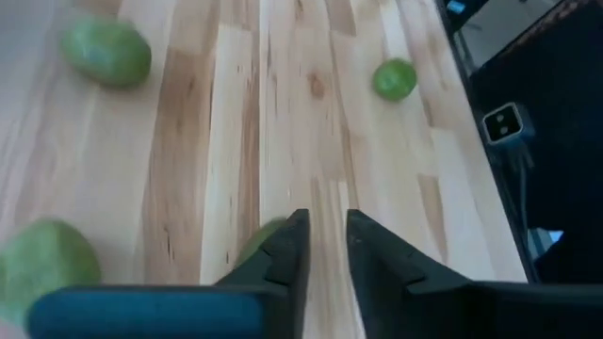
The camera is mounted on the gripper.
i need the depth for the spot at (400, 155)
roughly 345 mm
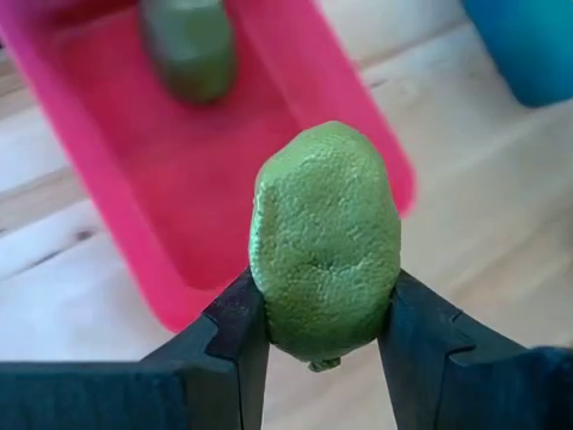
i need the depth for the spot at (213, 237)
roughly 219 mm
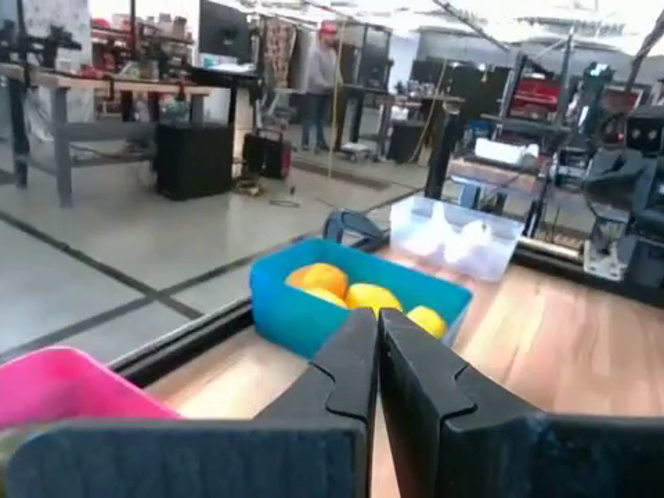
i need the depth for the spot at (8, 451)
roughly 210 mm
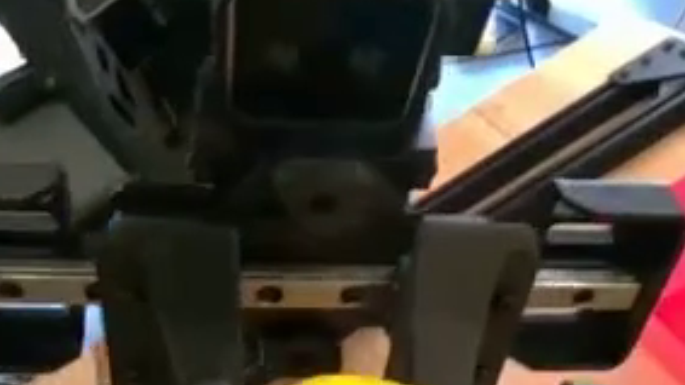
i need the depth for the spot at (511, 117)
roughly 701 mm
